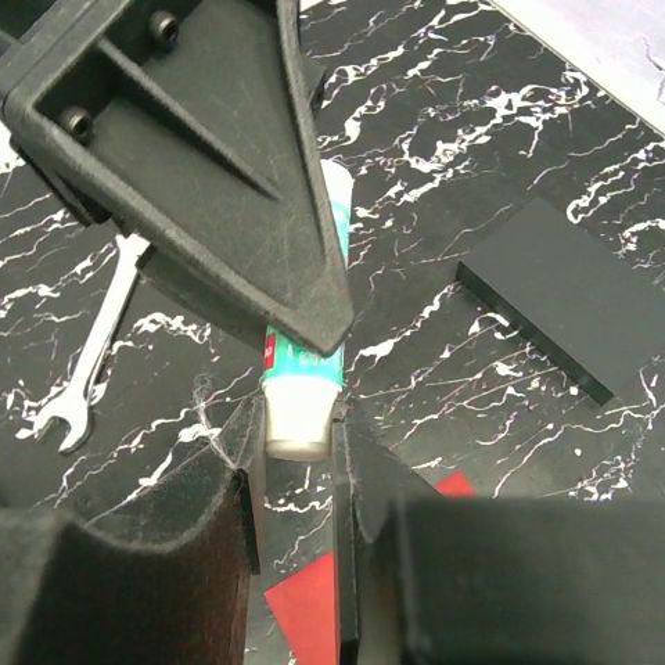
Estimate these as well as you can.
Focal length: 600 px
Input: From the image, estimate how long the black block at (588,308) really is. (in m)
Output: about 0.156m
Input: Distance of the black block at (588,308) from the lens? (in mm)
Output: about 471mm
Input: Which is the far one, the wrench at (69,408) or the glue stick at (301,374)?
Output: the wrench
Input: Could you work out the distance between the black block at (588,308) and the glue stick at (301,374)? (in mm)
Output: about 393mm
